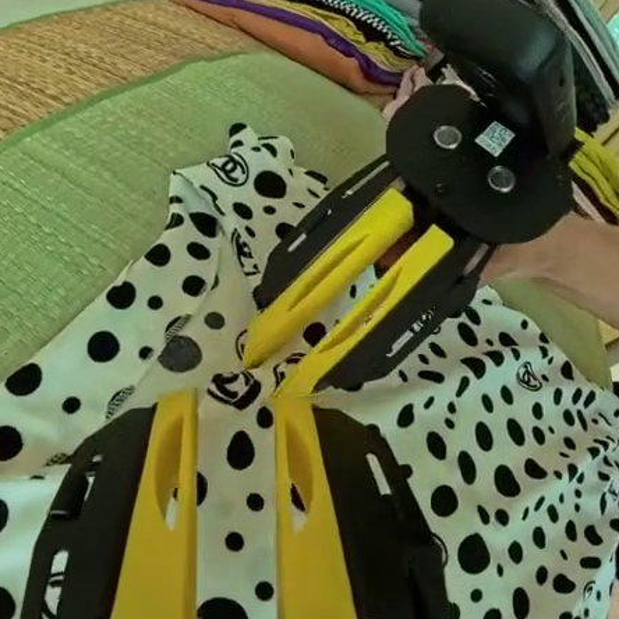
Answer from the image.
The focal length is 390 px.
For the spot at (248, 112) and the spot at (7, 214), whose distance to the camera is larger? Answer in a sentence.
I'd go with the spot at (248, 112).
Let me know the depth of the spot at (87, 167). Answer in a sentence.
The depth is 11.6 in.
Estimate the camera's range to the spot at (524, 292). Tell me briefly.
20.7 in or so.
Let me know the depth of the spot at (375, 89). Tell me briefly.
Close to 27.4 in.
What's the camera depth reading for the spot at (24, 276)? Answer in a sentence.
Its depth is about 8.5 in.
